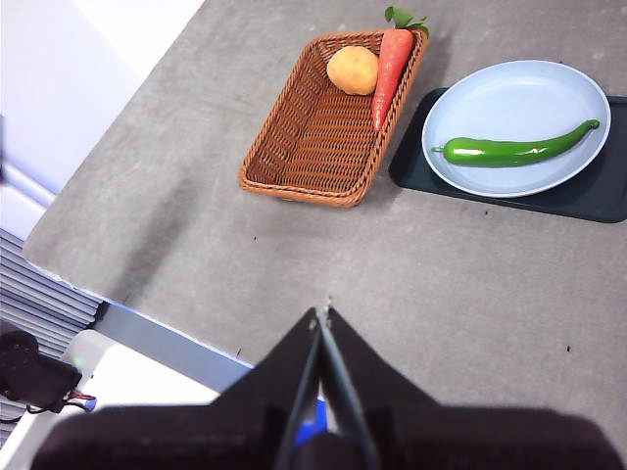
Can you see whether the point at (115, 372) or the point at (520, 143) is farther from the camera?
The point at (115, 372) is more distant.
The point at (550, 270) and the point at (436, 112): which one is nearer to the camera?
The point at (550, 270) is closest.
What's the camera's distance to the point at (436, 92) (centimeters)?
It's 60 centimeters away.
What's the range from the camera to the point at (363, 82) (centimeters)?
Roughly 60 centimeters.
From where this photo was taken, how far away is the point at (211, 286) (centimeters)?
About 59 centimeters.
